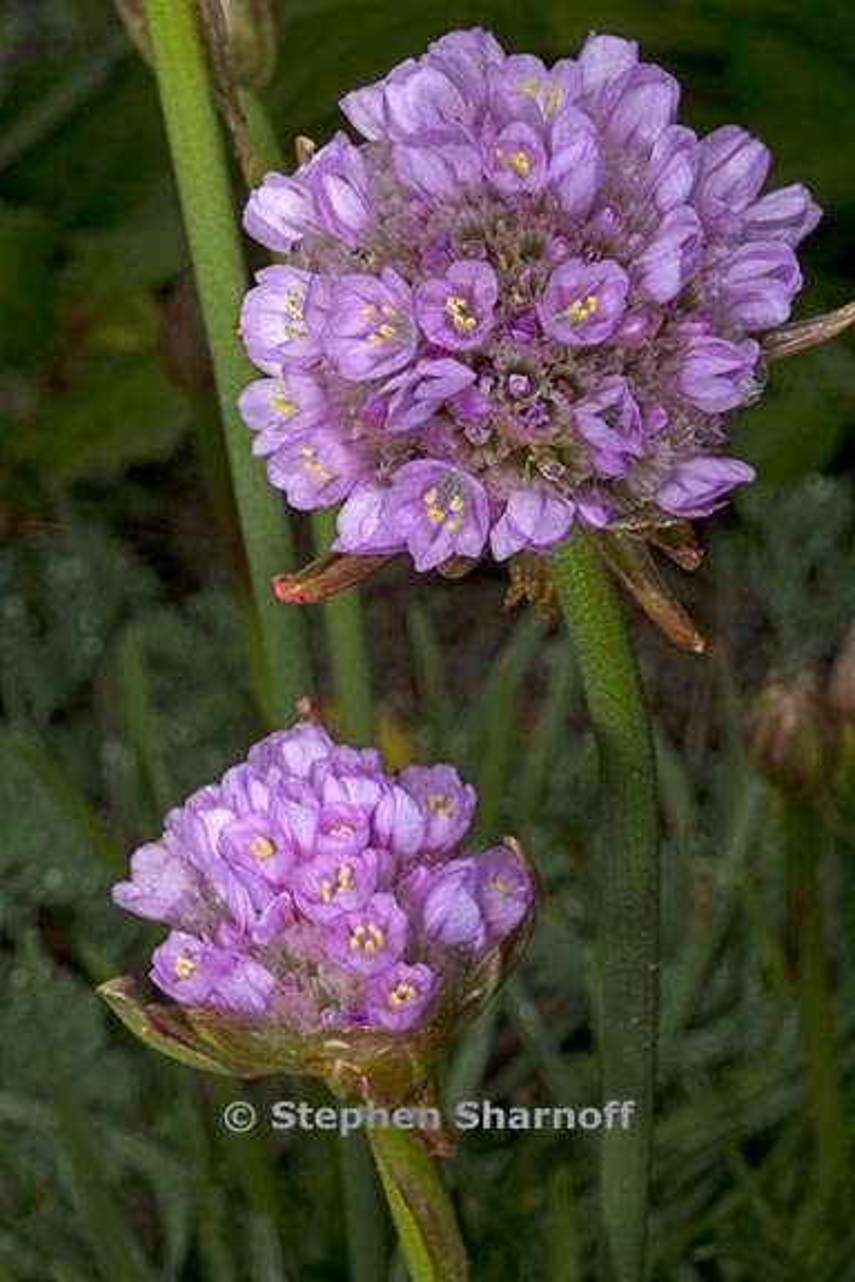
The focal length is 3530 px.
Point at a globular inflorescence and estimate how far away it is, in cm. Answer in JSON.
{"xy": [513, 303], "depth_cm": 16.1}
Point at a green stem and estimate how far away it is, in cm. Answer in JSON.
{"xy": [816, 995], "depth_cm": 21.1}
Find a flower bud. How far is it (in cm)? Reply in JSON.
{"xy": [323, 918], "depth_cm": 16.4}
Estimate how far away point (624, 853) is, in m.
0.176
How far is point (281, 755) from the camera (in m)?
0.174
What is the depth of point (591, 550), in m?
0.167
